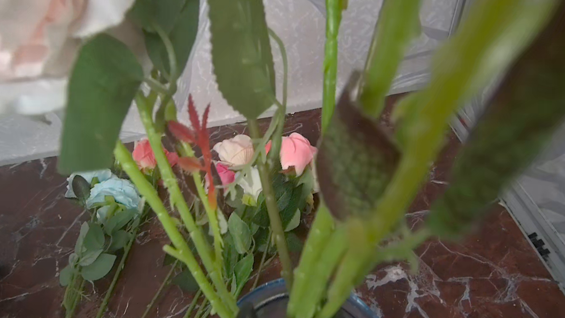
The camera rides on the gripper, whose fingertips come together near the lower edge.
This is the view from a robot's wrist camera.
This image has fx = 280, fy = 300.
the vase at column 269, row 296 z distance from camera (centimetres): 15.7
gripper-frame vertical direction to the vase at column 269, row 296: down
